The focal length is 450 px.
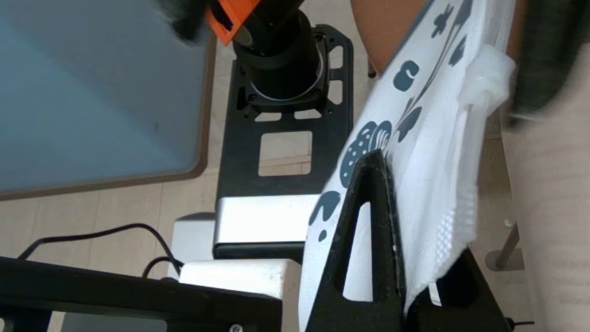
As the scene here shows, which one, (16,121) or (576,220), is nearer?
(576,220)

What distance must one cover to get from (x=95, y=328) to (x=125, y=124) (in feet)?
2.095

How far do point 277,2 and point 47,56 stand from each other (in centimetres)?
57.8

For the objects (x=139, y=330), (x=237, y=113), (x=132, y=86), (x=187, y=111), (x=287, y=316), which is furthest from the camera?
(x=187, y=111)

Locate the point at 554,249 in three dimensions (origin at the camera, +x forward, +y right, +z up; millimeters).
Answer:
(262, 163, -52)

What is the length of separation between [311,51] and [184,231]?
0.692 meters

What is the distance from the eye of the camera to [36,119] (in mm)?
1016

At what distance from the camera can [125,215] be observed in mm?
1301

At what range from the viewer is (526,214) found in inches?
11.31

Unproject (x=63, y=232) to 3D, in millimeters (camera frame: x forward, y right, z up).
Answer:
(1350, -648, -189)

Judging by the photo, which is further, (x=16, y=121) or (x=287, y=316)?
(x=16, y=121)

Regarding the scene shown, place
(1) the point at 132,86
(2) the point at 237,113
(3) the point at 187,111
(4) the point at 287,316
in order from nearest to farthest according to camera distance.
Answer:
(4) the point at 287,316, (2) the point at 237,113, (1) the point at 132,86, (3) the point at 187,111

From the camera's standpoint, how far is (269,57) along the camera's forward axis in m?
0.468

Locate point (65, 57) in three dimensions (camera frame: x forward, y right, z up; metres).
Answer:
(0.853, -0.403, 0.191)

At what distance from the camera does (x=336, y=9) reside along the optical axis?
1393 mm

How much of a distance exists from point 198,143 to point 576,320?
1.101 m

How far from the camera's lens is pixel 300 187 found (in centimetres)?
48.8

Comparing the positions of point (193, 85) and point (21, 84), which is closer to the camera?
point (21, 84)

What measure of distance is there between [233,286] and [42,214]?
1365mm

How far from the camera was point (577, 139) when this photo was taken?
0.278 m

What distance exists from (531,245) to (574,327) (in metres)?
0.055

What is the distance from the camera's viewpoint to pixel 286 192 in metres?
0.490

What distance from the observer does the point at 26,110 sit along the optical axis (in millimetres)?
981
